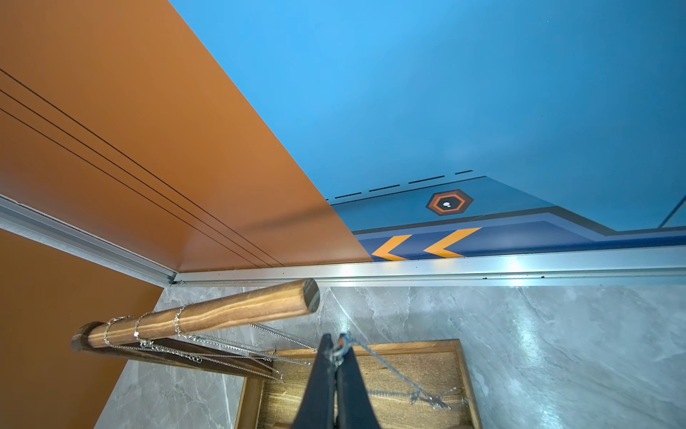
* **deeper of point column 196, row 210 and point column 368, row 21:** Point column 196, row 210.
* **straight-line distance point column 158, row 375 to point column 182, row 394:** 10 cm.
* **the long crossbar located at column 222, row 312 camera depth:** 15 cm.
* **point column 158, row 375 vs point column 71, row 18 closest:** Point column 71, row 18.
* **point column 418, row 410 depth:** 27 cm.
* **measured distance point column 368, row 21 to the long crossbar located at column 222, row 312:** 19 cm.
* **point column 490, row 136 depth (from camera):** 20 cm.
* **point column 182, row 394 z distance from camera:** 44 cm.
